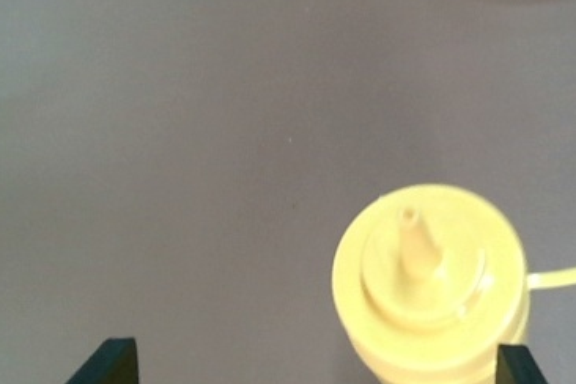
Compute the lateral displacement of the yellow squeeze bottle @ (432, 306) from the center of the fingertips. Give it in inches.
1.2 inches to the right.
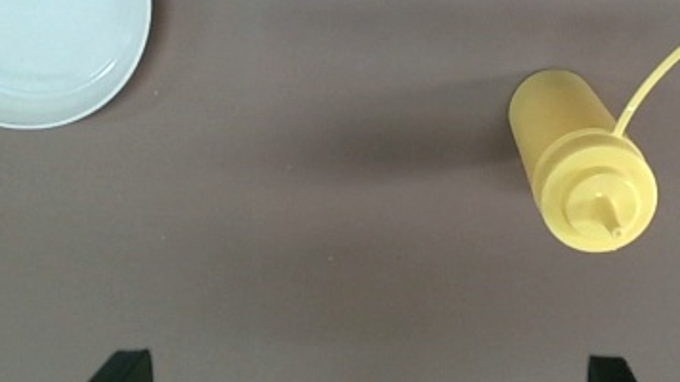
Compute the lateral displacement of the bottle @ (583, 159) from the center of the fingertips. Give it in inches.
3.7 inches to the right.
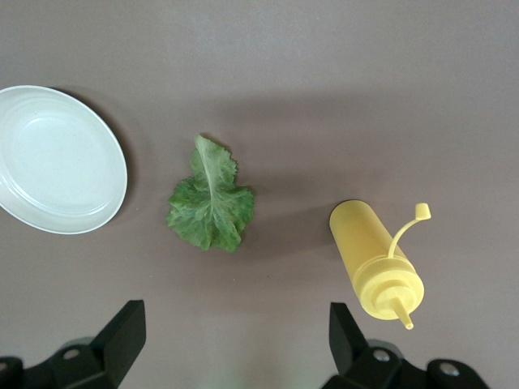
Compute the lateral displacement of the cream plate @ (57, 161) from the center of the fingertips. Give it in inches.
10.3 inches to the left.
